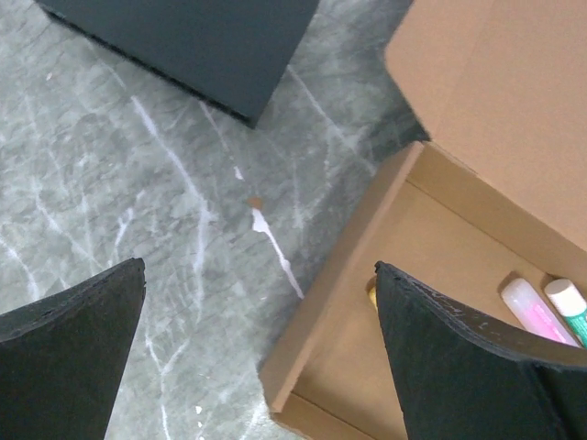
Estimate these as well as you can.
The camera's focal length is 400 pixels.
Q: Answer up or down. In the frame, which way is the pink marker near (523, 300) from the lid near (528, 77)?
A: down
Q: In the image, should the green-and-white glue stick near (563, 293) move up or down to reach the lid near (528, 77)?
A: up
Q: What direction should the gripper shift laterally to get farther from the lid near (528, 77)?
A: left
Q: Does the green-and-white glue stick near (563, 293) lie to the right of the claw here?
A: yes
